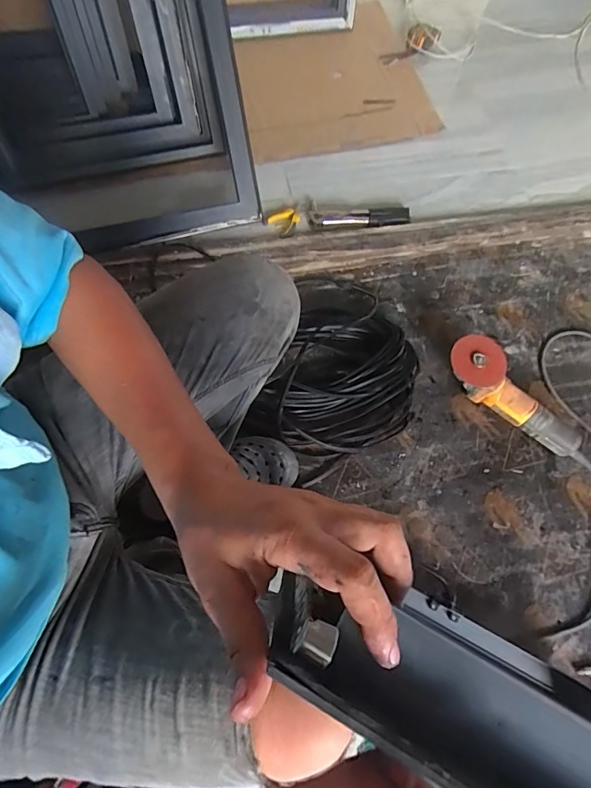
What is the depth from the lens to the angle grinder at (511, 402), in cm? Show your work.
Opposite edges: (471, 334), (590, 469)
Physical size parallel to the image plane ≈ 35.1 cm
Size in the image = √((590 − 471)² + (469 − 334)²) = 180 px
Focal length ≈ 430 px
Distance = focal length × physical size ÷ size in the image = 430 × 35.1 ÷ 180 = 83.8 cm
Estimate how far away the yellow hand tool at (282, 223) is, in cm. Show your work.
Opposite edges: (265, 217), (289, 235)
Physical size parallel to the image plane ≈ 7.5 cm
Size in the image = √((289 − 265)² + (235 − 217)²) = 30 px
Distance = focal length × physical size ÷ size in the image = 430 × 7.5 ÷ 30 = 107.5 cm
